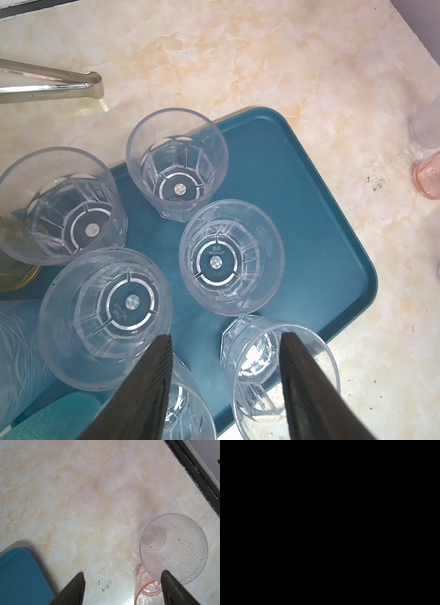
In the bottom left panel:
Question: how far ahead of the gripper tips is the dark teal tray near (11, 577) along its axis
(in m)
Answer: 0.085 metres.

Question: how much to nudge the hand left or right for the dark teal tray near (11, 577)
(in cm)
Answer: Left: 22.6 centimetres.

